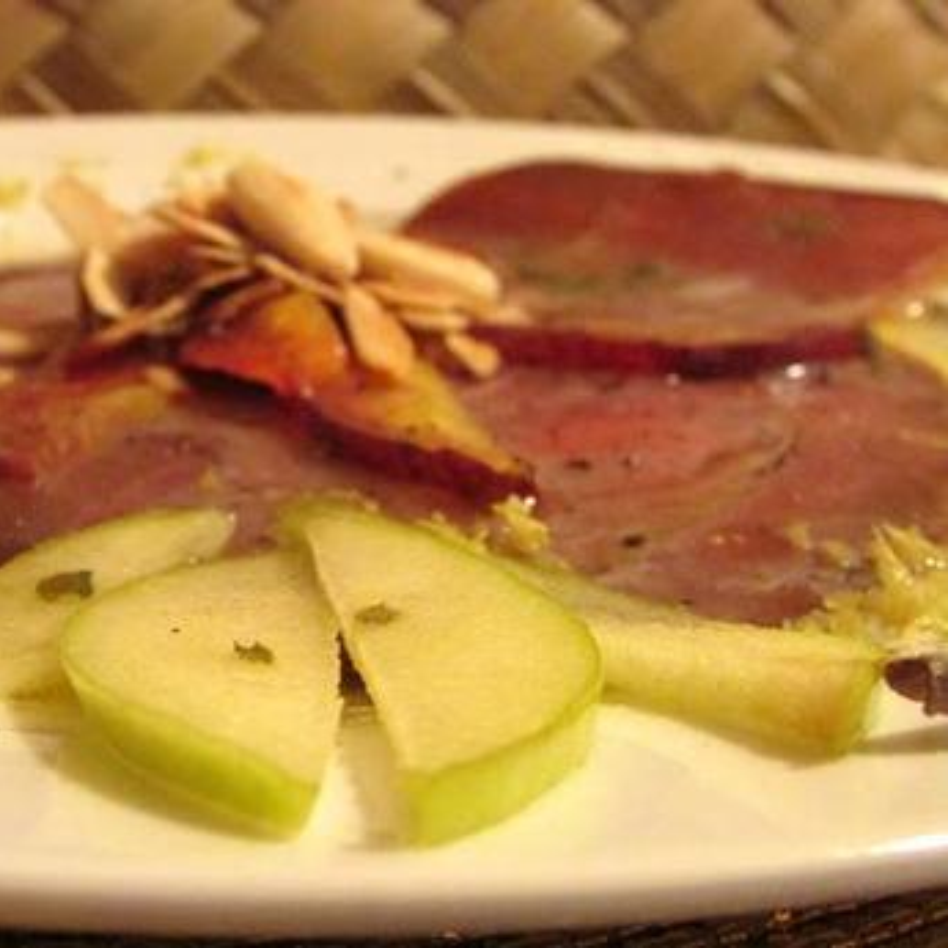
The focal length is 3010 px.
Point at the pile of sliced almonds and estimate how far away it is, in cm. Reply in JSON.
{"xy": [276, 259], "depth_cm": 43.4}
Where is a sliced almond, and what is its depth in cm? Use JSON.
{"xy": [427, 267], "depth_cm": 44.1}
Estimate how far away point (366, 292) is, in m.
0.434
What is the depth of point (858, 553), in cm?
37.4
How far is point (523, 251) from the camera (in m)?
0.470
